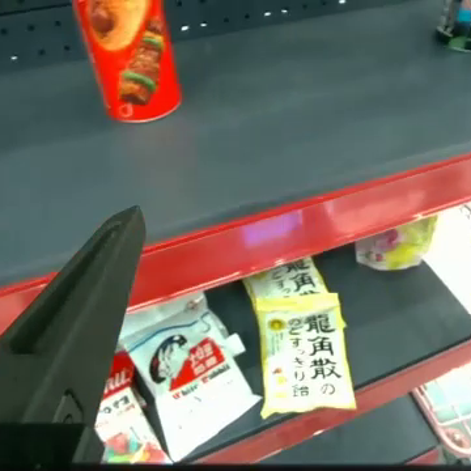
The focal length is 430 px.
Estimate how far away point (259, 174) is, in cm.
30.3
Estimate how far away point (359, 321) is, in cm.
69.0
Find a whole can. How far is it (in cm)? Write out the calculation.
Pixel: (122, 24)
Edge pixels: (93, 64), (172, 49)
Span in pixels = √((172 − 93)² + (64 − 49)²) = 80 px
Physical span ≈ 6.1 cm
Depth = focal length × physical span ÷ span in pixels = 430 × 6.1 ÷ 80 = 32.8 cm
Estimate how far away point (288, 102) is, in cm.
37.5
